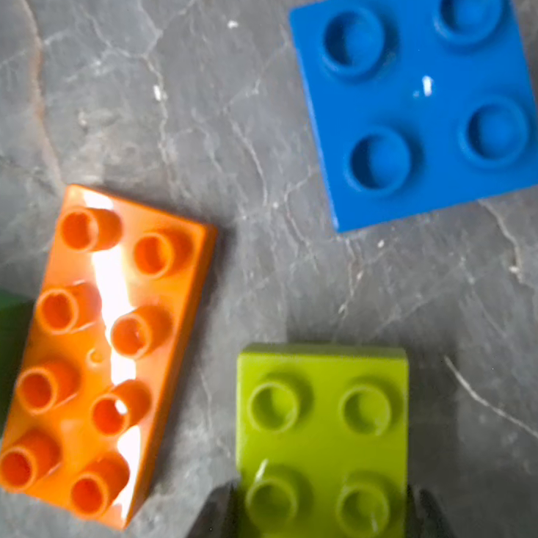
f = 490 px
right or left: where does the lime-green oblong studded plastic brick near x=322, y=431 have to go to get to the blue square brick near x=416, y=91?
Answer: right
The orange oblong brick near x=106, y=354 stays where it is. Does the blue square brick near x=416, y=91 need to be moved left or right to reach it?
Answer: left
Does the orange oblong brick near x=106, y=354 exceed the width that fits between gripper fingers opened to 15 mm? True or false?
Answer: true
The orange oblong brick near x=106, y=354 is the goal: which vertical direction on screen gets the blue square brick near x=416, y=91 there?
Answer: down
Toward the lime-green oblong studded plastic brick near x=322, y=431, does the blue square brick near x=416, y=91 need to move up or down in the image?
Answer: down
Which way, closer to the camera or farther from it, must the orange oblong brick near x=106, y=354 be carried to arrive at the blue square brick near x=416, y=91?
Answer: closer
